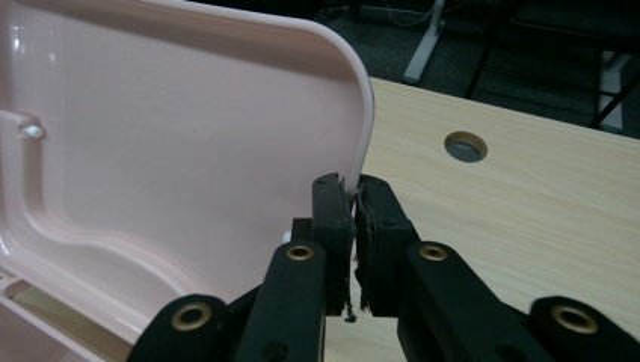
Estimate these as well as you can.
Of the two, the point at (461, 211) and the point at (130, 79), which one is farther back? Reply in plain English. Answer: Between the point at (130, 79) and the point at (461, 211), the one that lies farther from the camera is the point at (461, 211).
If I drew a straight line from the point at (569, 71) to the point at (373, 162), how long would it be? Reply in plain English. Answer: The distance separating the point at (569, 71) and the point at (373, 162) is roughly 155.1 cm.
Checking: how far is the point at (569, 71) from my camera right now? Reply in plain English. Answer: From where the picture was taken, the point at (569, 71) is about 143.6 cm away.
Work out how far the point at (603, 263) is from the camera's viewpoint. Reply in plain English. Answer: The photo places the point at (603, 263) at a depth of 30.2 cm.
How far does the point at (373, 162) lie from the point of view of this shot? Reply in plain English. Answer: The distance from the camera to the point at (373, 162) comes out to 38.2 cm.
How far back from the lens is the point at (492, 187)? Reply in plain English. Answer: The point at (492, 187) has a depth from the camera of 35.5 cm.
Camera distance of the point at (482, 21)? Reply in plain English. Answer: The point at (482, 21) appears at a camera distance of 167.6 cm.
